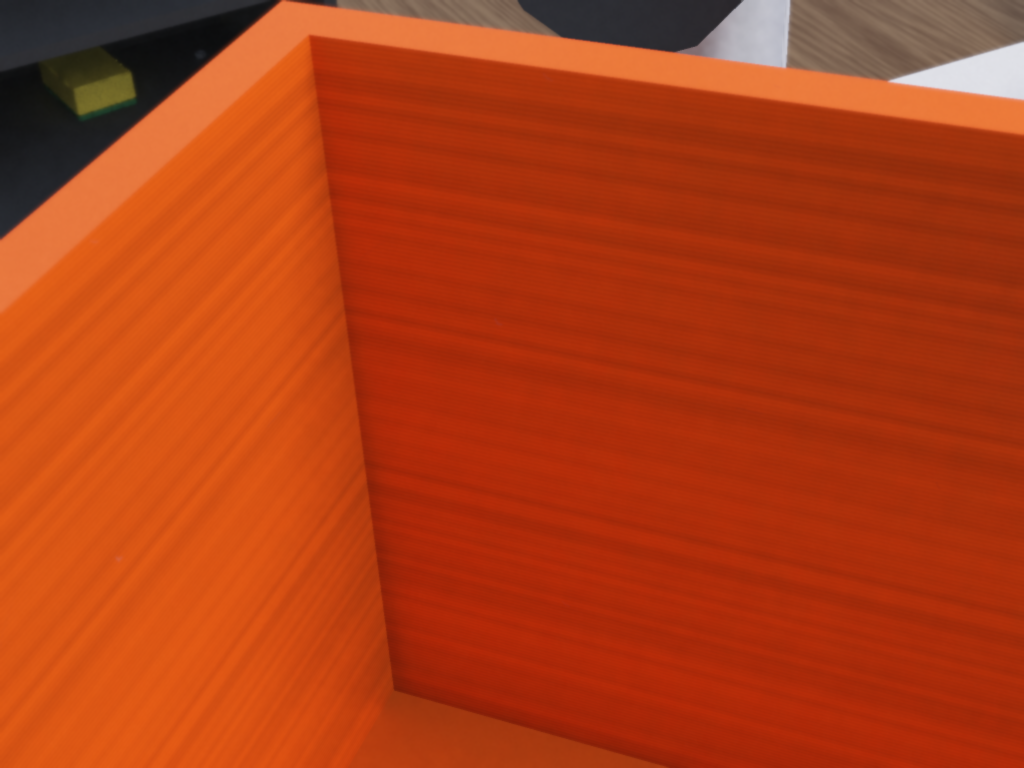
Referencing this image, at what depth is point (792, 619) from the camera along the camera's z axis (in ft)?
0.73

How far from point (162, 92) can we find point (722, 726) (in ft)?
5.06

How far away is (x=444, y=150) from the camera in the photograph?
0.20 meters

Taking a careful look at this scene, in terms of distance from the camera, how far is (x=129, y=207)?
0.17 metres

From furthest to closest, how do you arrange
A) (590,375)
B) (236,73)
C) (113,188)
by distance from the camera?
1. (590,375)
2. (236,73)
3. (113,188)

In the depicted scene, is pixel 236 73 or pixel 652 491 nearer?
pixel 236 73

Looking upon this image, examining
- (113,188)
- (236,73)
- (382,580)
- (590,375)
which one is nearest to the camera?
(113,188)

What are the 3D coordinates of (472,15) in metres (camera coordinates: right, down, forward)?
(-0.054, -0.506, 2.231)

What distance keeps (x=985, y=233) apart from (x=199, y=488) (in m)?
0.10

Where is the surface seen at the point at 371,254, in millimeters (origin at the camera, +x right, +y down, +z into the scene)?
(-19, -17, 214)

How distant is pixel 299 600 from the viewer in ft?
0.74

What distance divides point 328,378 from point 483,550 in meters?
0.04

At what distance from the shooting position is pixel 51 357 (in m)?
0.16

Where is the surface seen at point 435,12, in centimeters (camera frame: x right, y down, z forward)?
(-10.6, -51.3, 224.4)

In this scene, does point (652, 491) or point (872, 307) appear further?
point (652, 491)

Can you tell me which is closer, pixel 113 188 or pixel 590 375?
pixel 113 188

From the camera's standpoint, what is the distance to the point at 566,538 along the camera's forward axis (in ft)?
0.76

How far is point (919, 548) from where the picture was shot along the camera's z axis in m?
0.21

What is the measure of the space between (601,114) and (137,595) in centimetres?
7.7

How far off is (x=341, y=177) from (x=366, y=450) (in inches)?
1.81

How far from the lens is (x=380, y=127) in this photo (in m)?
0.20

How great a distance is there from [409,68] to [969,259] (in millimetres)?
69

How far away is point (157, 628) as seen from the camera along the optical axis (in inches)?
7.51
